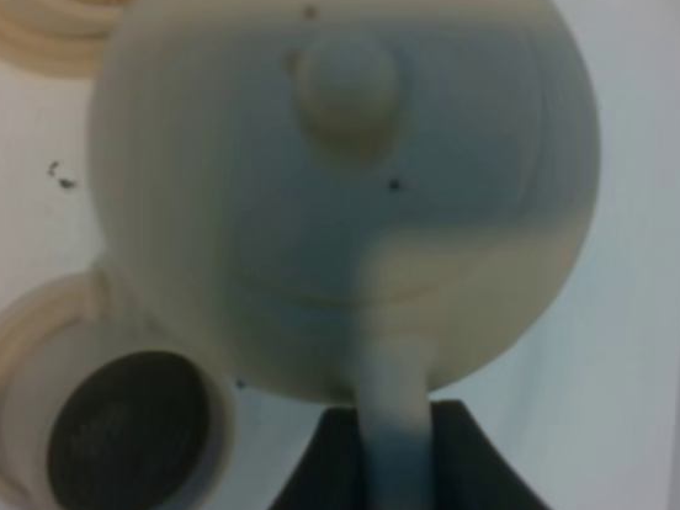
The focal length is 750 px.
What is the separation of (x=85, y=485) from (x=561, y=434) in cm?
25.2

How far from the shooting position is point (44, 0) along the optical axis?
0.655ft

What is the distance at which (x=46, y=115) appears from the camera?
0.216 metres

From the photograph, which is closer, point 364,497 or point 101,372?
point 364,497

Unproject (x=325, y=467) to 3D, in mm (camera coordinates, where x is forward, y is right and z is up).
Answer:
(96, -2, -27)

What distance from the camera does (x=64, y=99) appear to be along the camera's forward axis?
0.218 meters

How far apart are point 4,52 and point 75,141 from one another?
30mm

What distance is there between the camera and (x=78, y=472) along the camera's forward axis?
0.646 ft

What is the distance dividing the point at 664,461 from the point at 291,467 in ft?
0.869

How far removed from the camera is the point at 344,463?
0.096 m

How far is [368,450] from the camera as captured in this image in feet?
0.336

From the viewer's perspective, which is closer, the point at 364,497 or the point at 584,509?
the point at 364,497

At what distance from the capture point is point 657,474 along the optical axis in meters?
0.435

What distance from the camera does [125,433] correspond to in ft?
0.667

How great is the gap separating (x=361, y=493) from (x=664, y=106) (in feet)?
1.178

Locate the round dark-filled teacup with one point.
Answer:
(127,439)

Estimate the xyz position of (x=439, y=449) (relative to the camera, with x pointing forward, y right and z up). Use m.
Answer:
(0.100, 0.013, -0.026)

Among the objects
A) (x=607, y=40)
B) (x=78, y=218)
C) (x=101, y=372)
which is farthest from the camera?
(x=607, y=40)
